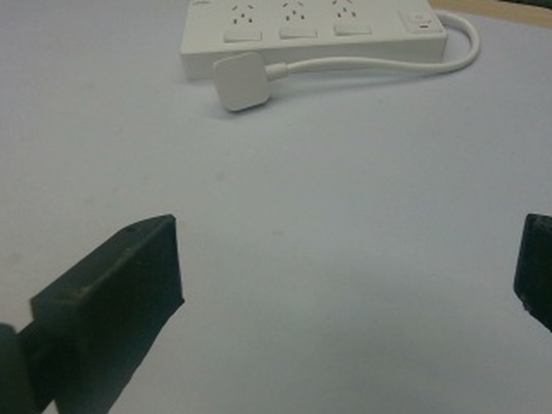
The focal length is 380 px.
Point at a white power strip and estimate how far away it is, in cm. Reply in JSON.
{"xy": [295, 30], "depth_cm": 30.1}
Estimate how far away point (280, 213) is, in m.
0.223
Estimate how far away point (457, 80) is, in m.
0.304
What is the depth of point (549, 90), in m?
0.295
